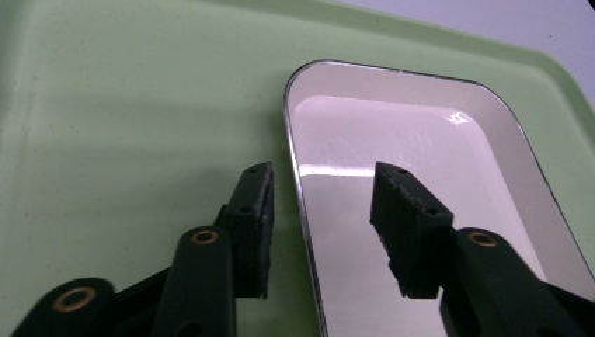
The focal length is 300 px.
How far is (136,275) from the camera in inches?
3.97

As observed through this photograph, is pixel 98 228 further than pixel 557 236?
No

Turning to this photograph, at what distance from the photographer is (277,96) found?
0.15m

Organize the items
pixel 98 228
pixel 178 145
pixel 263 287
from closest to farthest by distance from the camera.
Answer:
1. pixel 263 287
2. pixel 98 228
3. pixel 178 145

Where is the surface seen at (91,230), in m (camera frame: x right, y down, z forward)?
(-0.069, 0.021, 0.101)

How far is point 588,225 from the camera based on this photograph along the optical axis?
20.1cm

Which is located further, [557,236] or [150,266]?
[557,236]

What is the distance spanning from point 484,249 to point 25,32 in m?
0.17

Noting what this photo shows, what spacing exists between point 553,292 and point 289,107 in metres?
0.12

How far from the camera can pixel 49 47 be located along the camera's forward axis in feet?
0.40

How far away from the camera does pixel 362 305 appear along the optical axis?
0.408 ft

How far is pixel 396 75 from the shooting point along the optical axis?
0.17 metres

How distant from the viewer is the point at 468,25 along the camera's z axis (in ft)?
0.84

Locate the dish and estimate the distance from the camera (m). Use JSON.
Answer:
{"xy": [455, 153], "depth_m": 0.182}

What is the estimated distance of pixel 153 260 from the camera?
0.10 m

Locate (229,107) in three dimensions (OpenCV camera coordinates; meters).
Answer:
(-0.030, -0.028, 0.139)

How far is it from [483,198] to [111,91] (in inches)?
7.75

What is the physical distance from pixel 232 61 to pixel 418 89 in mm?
108
